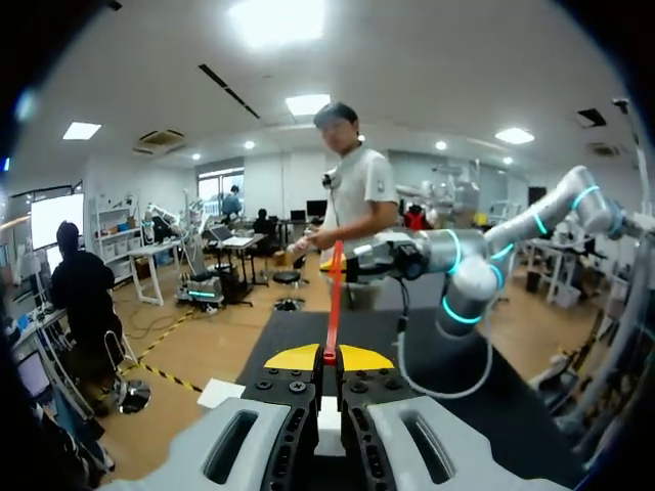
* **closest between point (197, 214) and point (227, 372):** Point (227, 372).
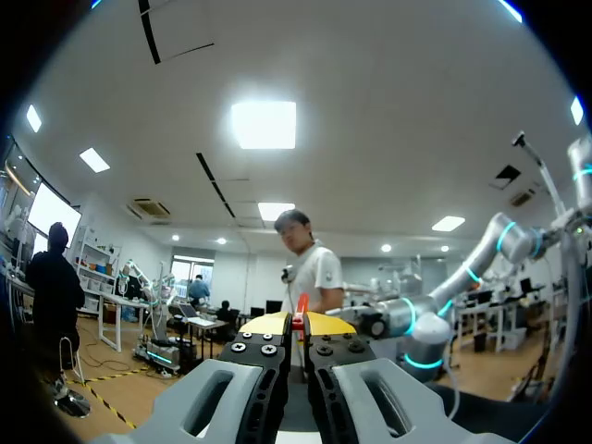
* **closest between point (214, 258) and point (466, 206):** Point (466, 206).
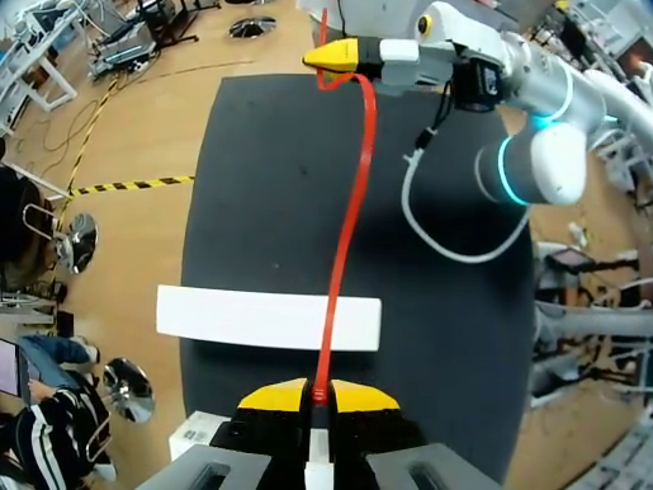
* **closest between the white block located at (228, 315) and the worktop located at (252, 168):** The white block.
